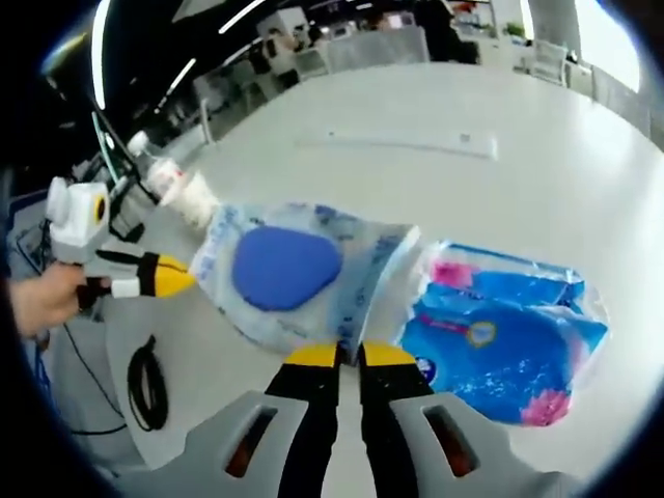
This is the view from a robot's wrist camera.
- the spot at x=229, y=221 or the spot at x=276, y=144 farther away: spot at x=276, y=144
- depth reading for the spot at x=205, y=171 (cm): 43.1
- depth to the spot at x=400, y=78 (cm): 43.1
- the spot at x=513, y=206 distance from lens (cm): 14.9
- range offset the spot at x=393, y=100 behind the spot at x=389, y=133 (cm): 7.5
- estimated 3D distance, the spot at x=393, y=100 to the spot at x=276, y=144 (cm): 23.4
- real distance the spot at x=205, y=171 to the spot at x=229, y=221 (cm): 33.1
